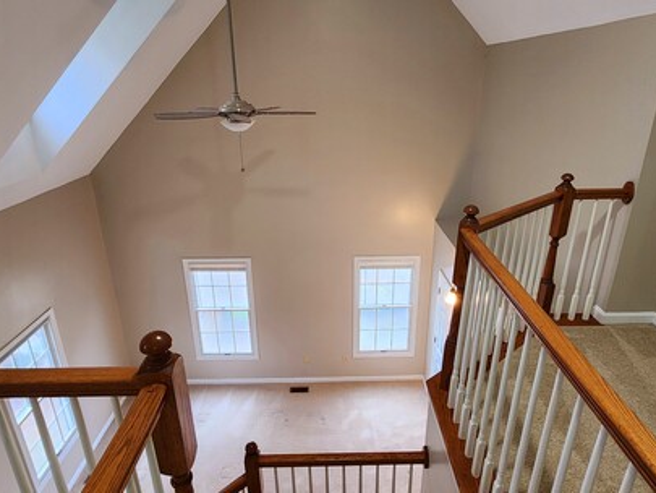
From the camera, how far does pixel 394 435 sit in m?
5.64

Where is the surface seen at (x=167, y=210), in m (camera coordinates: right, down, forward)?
(-2.03, -0.46, 5.73)

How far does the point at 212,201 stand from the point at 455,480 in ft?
14.7

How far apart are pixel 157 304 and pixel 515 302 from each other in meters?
5.58

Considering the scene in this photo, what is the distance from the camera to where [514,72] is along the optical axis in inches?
174

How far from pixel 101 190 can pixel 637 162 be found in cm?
551

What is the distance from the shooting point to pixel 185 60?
5021 mm

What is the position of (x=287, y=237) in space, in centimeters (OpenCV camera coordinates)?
(-53, -12, 588)

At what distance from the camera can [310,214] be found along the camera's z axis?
577 cm

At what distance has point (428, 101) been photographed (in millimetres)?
5262

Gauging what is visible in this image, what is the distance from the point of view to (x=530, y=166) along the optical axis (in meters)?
4.13

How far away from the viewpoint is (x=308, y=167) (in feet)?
18.1

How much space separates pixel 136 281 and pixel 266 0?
387 cm

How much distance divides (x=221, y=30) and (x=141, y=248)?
289 cm

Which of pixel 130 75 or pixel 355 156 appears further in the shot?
pixel 355 156

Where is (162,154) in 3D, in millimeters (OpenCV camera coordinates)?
(-1984, -1101, 5431)

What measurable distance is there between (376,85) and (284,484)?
4614 mm

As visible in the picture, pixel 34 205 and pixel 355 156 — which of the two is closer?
pixel 34 205

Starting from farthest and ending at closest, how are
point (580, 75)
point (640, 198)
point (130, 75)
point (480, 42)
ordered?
point (480, 42), point (130, 75), point (580, 75), point (640, 198)

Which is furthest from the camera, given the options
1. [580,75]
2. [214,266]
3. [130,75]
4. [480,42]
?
[214,266]

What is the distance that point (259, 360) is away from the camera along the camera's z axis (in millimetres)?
6553

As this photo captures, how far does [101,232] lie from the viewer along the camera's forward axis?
581 centimetres
